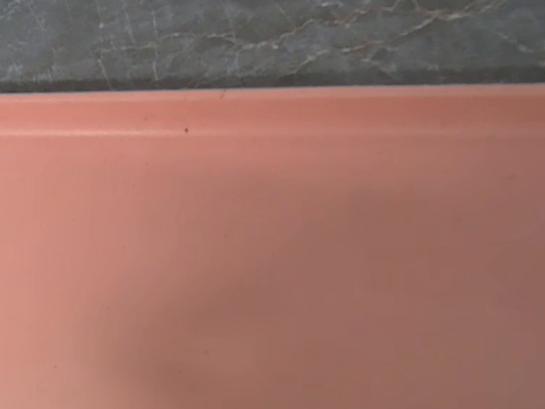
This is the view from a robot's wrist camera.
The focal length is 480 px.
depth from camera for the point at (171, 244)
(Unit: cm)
~15.3cm
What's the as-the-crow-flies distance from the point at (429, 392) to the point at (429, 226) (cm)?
~4.5cm
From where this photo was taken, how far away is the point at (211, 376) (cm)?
~14.6cm
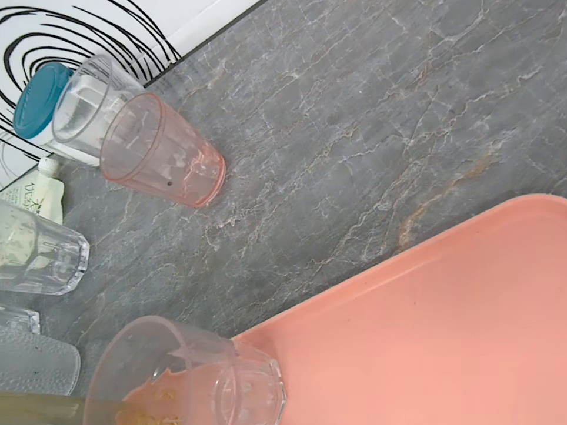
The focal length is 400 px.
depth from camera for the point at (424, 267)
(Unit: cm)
~23.5cm
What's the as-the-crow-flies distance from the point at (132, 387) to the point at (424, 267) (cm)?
~19.2cm
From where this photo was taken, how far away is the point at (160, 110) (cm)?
~33.3cm
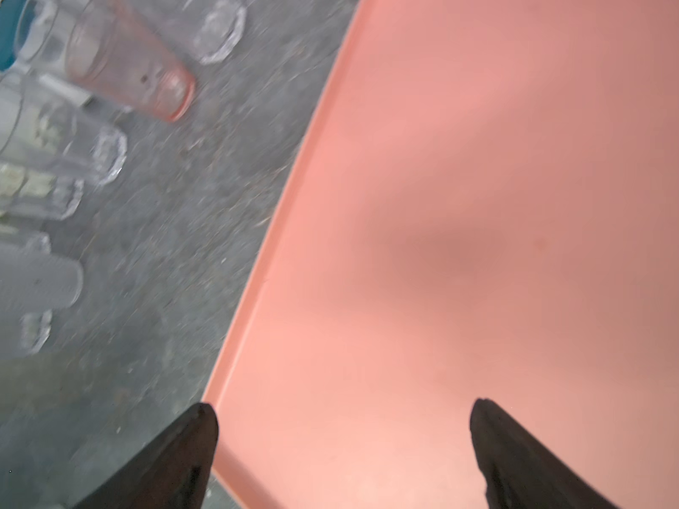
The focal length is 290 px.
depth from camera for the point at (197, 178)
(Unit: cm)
~27.9cm
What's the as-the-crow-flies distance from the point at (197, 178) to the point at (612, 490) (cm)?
~34.8cm
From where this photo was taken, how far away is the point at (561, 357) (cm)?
~14.3cm
